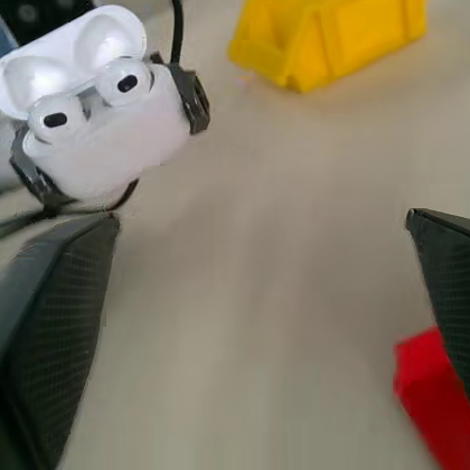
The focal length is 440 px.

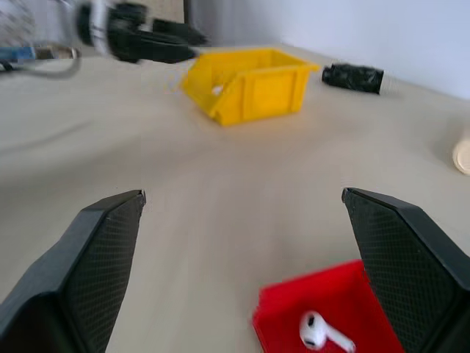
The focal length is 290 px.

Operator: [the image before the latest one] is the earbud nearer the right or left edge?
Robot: Left
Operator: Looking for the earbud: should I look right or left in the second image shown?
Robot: Right
